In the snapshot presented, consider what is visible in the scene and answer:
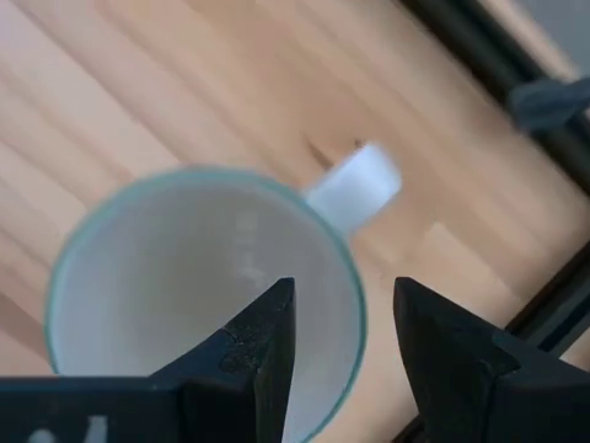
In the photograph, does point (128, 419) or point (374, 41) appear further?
point (374, 41)

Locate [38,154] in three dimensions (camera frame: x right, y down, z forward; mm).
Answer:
(-135, -35, 216)

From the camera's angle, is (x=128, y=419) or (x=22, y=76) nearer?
(x=128, y=419)

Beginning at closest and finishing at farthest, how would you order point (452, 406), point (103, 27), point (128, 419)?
point (128, 419)
point (452, 406)
point (103, 27)

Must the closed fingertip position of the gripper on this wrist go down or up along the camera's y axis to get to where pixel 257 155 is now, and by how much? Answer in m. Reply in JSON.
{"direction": "up", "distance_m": 0.054}

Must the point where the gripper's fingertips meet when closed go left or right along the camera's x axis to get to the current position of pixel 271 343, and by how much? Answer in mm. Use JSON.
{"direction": "left", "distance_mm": 19}

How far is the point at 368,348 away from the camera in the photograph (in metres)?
0.23

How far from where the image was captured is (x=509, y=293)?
0.22 meters

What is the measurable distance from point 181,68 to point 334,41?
0.270 ft

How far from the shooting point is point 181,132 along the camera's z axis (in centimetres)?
21.5

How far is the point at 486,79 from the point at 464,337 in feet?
0.61

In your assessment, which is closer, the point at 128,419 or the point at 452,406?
the point at 128,419

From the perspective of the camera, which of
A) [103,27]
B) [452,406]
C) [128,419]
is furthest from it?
[103,27]

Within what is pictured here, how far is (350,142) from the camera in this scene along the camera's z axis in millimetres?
216

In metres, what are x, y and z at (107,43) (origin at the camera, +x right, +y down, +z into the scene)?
(-0.097, -0.092, 0.211)

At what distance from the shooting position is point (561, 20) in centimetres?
21.6

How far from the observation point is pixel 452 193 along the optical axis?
21.8 cm

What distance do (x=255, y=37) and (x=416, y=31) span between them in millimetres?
86

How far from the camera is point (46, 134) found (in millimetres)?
215

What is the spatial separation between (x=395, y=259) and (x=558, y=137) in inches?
4.08

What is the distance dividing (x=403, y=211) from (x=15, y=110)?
0.699 feet

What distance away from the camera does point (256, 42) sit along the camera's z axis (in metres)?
0.21

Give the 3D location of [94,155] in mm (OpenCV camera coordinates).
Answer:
(-106, -35, 216)

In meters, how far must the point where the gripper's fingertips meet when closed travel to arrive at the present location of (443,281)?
0.13

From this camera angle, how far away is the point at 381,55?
21.2 cm

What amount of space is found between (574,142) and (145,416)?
9.06 inches

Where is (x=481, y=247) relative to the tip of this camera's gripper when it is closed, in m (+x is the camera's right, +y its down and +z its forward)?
(0.090, -0.004, 0.112)
